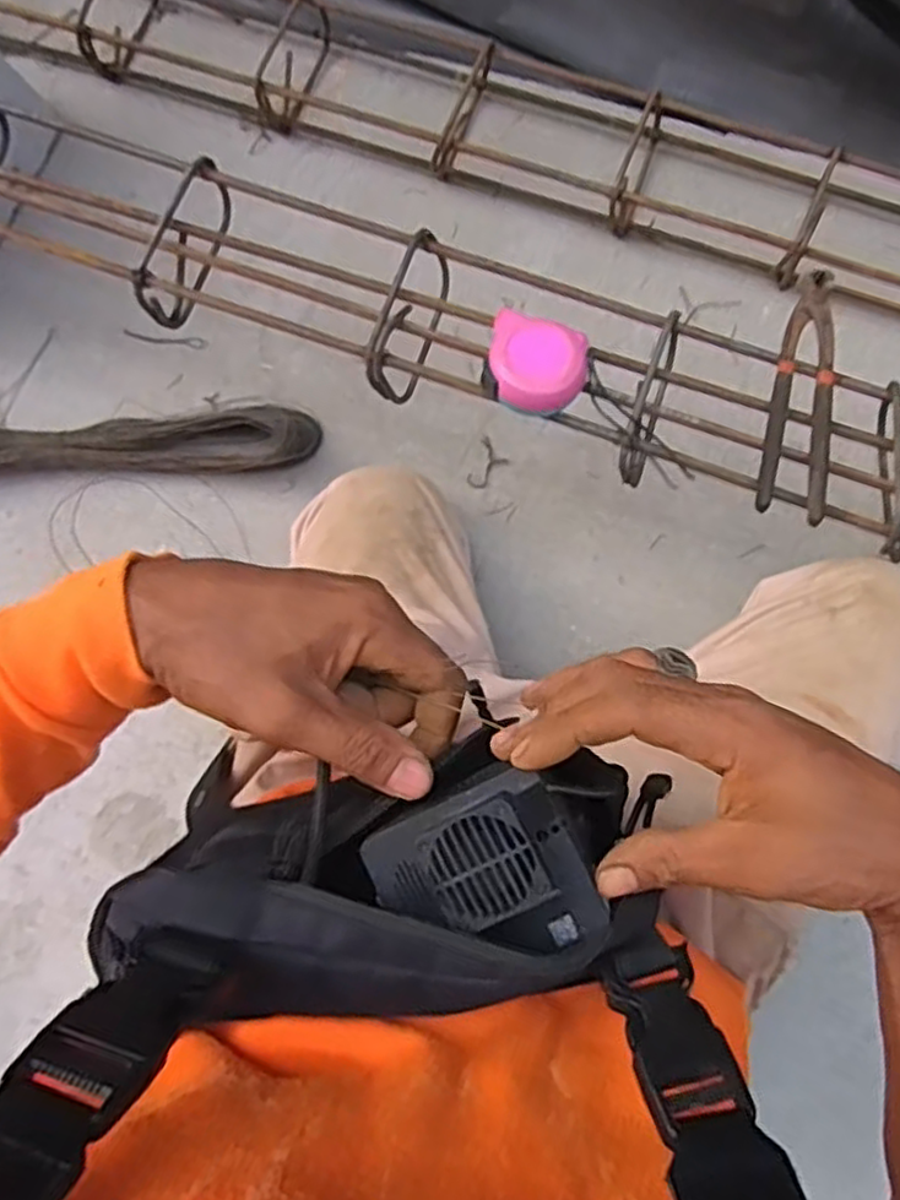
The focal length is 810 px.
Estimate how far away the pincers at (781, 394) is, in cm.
65.1
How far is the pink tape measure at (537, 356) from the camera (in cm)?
64.4
